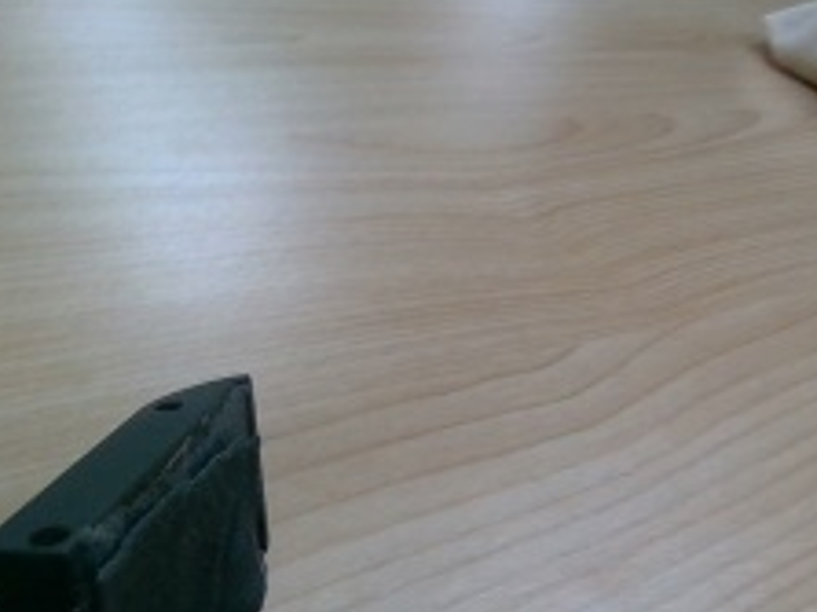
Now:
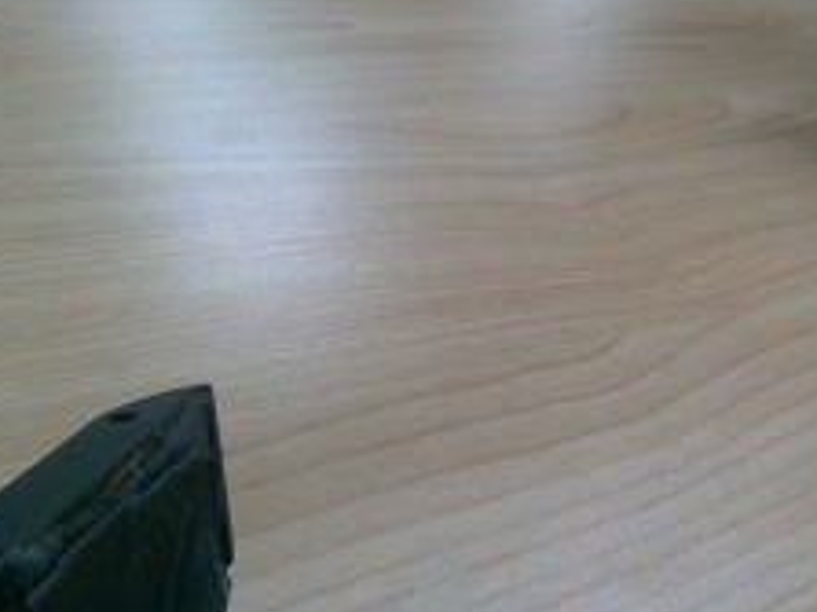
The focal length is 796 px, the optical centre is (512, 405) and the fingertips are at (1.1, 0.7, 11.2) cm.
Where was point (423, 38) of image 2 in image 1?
[373, 52]
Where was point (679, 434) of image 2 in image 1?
[631, 440]
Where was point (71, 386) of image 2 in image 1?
[30, 399]
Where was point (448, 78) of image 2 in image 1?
[400, 92]
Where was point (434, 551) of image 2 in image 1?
[398, 557]
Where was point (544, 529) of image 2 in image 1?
[504, 533]
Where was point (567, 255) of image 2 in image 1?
[521, 266]
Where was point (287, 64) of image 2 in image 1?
[240, 76]
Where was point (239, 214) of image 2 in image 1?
[196, 226]
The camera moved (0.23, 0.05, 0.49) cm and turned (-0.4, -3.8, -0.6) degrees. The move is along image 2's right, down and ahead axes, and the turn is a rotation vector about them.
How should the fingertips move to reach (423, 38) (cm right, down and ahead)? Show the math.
Match in image 1: (373, 52)
Lens distortion: small
Without the rotation = (373, 52) rotated by (0.4, 3.8, 0.6) degrees = (430, 47)
Disparity in y = 47 − 38 = 9 px, too small to triangulate
Depth ≈ 26.2 cm
Right of the camera = (x − centre x) × depth / focal length = (423 − 512) × 26.2 / 796 = -2.9 cm
Down from the camera = (y − centre y) × depth / focal length = (38 − 405) × 26.2 / 796 = -12.1 cm
Offset = (right, down, depth) − fingertips = (-2.9, -12.1, 26.2) − (1.1, 0.7, 11.2) = (-4.0, -12.8, 15.0) cm
Between the fingers? no
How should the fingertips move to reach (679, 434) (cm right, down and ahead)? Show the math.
Match in image 1: (631, 440)
Lens distortion: small
Without the rotation = (631, 440) rotated by (0.4, 3.8, 0.6) degrees = (685, 436)
Disparity in x = 685 − 679 = 6 px, too small to triangulate
Depth ≈ 16.3 cm
Right of the camera = (x − centre x) × depth / focal length = (679 − 512) × 16.3 / 796 = 3.4 cm
Down from the camera = (y − centre y) × depth / focal length = (434 − 405) × 16.3 / 796 = 0.6 cm
Offset = (right, down, depth) − fingertips = (3.4, 0.6, 16.3) − (1.1, 0.7, 11.2) = (2.3, -0.1, 5.1) cm
Between the fingers? no
